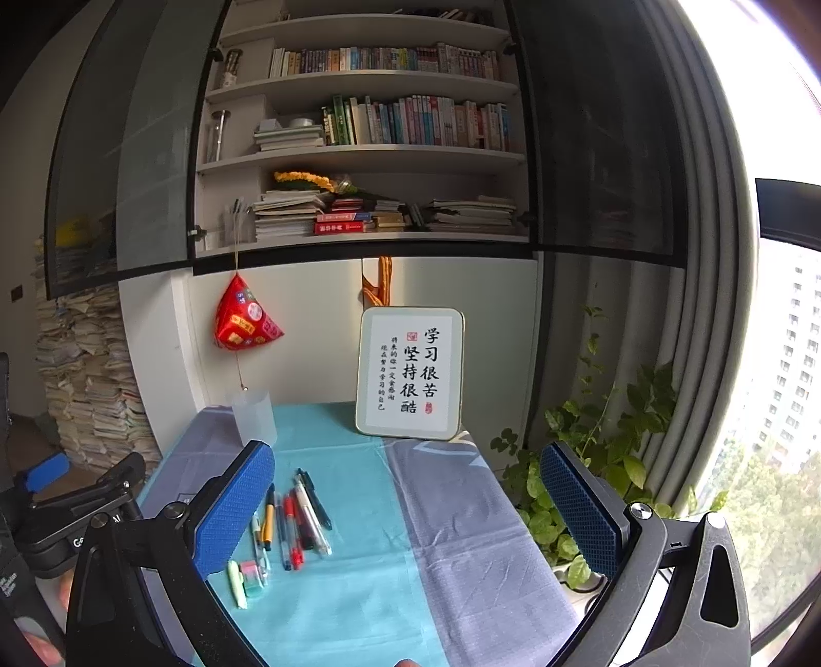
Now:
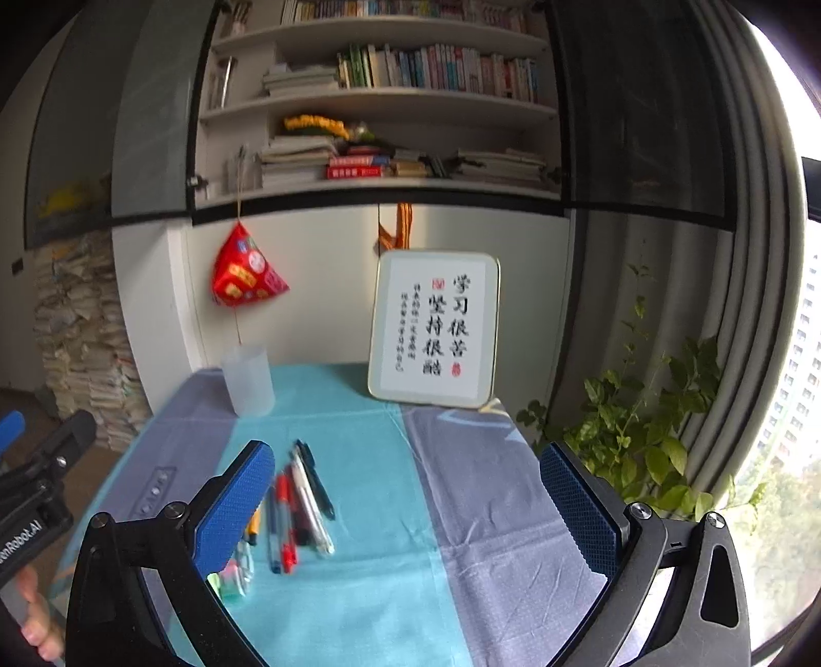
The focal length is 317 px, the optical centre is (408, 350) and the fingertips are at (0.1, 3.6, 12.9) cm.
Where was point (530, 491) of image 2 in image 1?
[487, 506]
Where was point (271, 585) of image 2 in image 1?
[284, 580]
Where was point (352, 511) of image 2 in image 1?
[343, 523]
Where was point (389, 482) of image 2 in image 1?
[373, 500]
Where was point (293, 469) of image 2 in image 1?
[297, 492]
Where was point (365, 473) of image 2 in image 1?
[354, 494]
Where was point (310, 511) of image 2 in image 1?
[312, 523]
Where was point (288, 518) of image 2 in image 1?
[295, 529]
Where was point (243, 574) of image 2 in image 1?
[262, 571]
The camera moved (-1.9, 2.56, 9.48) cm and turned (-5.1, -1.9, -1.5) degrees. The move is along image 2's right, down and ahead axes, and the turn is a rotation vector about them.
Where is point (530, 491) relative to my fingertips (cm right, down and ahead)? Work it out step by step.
In image 1: (487, 506)
Lens distortion: too large to triangulate
Estimated depth ≈ 31.1 cm
Right of the camera ≈ 13.7 cm
Down from the camera ≈ 15.8 cm
From the fingertips = (right, down, depth) − fingertips = (13.7, 15.8, 31.1) − (0.1, 3.6, 12.9) = (13.6, 12.2, 18.2) cm
Is that point where the fingertips would close? no
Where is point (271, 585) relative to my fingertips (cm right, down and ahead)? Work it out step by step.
In image 1: (284, 580)
Lens distortion: too large to triangulate
Estimated depth ≈ 20.0 cm
Right of the camera ≈ -11.9 cm
Down from the camera ≈ 20.5 cm
From the fingertips = (right, down, depth) − fingertips = (-11.9, 20.5, 20.0) − (0.1, 3.6, 12.9) = (-12.0, 16.9, 7.1) cm
Is that point where the fingertips would close? no
